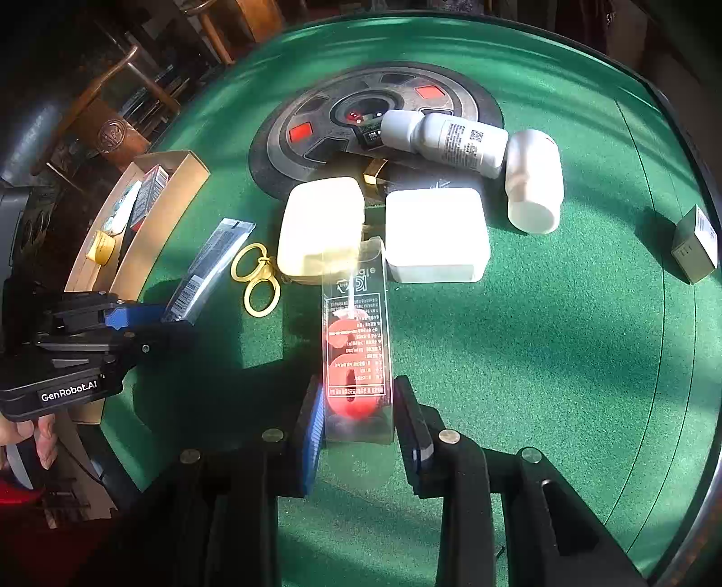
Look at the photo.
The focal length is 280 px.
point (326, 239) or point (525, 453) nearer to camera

Point (525, 453)

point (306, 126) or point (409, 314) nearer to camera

Point (409, 314)

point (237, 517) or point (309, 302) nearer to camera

Point (237, 517)

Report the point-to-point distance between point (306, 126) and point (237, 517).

About 27.0 cm

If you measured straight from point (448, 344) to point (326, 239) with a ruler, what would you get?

About 8.3 cm

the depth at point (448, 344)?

About 13.1 cm

